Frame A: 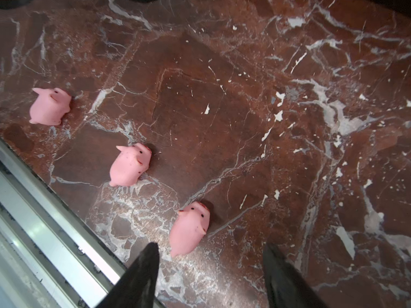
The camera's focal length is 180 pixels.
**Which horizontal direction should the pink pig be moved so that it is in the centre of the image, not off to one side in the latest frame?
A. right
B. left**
A

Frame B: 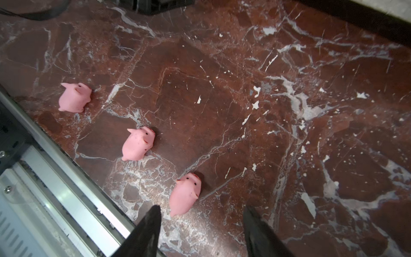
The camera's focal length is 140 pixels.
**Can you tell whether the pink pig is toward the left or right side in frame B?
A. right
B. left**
B

